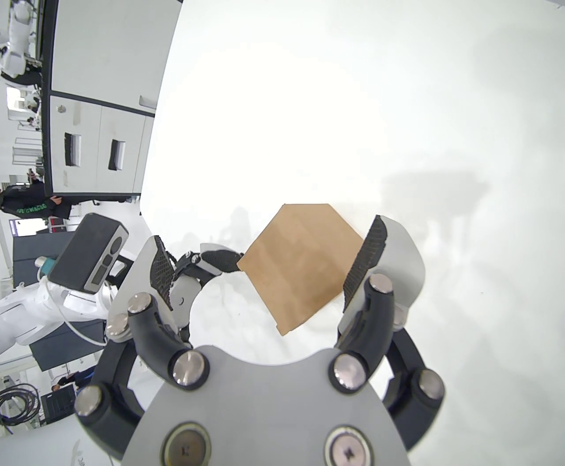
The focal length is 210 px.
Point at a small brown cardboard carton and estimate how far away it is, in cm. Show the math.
Location: (299, 262)
Edges: (265, 228), (333, 298)
Apparent size = √((333 − 265)² + (298 − 228)²) = 98 px
Actual size ≈ 7.9 cm
Distance = focal length × actual size / apparent size = 210 × 7.9 / 98 = 16.9 cm
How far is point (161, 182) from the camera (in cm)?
51.9
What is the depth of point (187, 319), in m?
0.241
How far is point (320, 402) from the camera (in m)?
0.049
